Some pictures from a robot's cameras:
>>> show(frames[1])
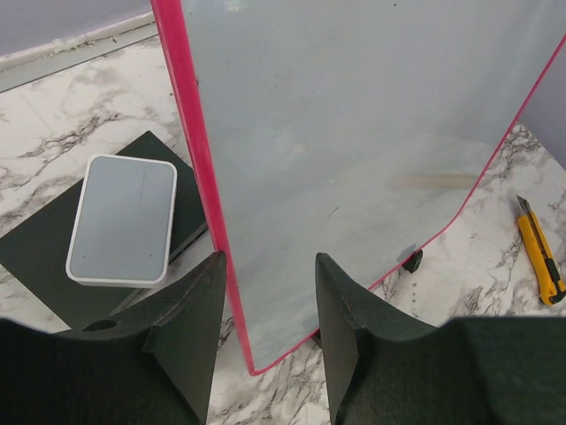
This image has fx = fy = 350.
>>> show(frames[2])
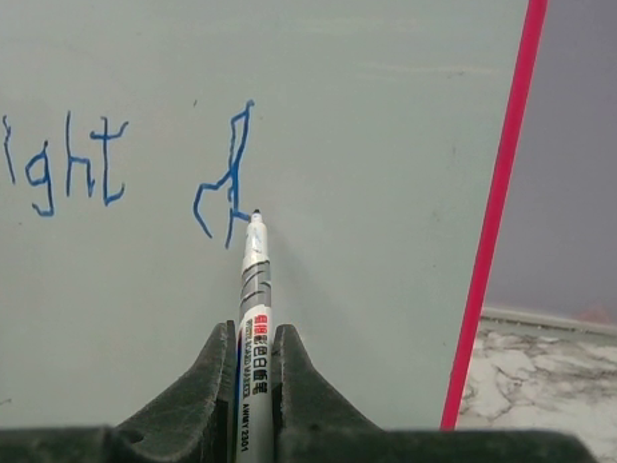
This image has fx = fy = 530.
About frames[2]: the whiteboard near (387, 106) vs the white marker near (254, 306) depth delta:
41 mm
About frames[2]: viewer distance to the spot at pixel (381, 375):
212 mm
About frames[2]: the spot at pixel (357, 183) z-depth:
202 mm
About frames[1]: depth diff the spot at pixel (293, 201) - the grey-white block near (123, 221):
-106 mm
